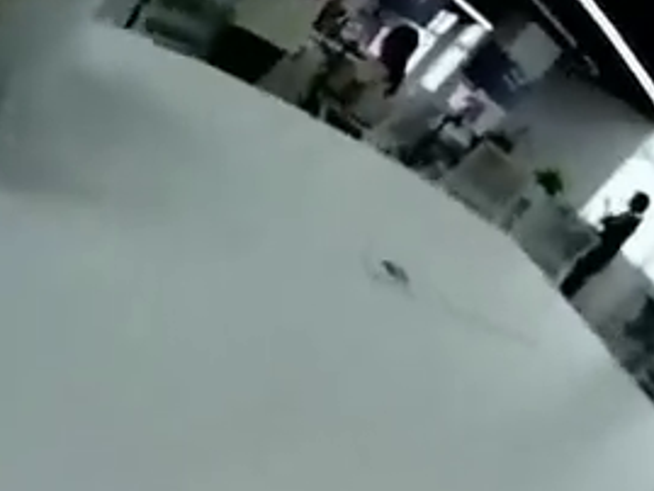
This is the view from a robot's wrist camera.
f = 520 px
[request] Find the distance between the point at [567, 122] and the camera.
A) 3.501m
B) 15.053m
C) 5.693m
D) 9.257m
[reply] C) 5.693m
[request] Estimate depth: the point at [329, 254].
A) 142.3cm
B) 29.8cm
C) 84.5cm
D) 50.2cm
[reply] D) 50.2cm
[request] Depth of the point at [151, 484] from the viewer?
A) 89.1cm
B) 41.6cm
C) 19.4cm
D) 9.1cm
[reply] C) 19.4cm
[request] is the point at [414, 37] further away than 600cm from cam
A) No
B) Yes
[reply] A) No
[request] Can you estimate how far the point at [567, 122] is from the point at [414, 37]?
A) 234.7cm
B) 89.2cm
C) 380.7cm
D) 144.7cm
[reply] C) 380.7cm
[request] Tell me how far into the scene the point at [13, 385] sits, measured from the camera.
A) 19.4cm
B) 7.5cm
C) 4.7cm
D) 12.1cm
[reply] A) 19.4cm
